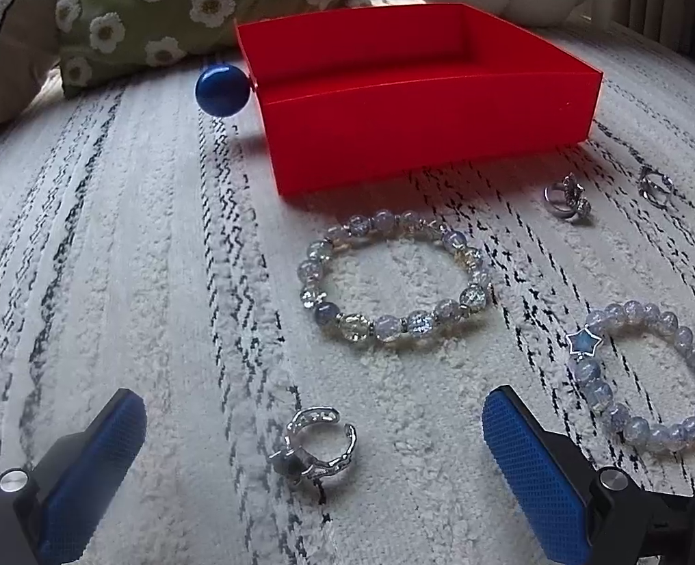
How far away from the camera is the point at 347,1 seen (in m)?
0.39

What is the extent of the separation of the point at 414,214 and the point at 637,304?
4.15 inches

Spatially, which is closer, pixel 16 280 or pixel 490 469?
pixel 490 469

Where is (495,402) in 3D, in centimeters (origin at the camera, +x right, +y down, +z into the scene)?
(4.2, 3.3, 10.9)

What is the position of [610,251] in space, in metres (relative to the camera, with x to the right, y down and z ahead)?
(0.127, -0.014, 0.174)

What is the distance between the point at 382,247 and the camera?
0.18 meters

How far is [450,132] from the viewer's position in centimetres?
20.0

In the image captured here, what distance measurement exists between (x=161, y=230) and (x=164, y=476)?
0.13 meters

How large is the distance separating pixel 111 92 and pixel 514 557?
0.48 m

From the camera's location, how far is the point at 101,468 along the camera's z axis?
78mm

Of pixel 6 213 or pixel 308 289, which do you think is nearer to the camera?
pixel 308 289

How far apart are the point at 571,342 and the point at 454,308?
0.157 feet

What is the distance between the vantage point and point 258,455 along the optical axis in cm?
12.4

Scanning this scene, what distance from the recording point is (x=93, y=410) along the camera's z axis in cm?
13.3

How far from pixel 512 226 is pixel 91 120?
14.25 inches

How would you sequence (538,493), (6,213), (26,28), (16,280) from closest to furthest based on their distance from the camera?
(538,493) → (16,280) → (6,213) → (26,28)

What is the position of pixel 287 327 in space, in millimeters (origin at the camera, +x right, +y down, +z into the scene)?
(-22, 17, 157)

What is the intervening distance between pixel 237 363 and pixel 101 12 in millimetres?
418

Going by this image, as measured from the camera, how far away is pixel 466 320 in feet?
0.51

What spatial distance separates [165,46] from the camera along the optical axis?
354 mm

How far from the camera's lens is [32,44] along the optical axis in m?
0.32

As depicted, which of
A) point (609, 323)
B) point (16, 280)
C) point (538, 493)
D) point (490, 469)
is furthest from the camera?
point (16, 280)

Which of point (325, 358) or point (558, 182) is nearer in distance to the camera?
point (325, 358)
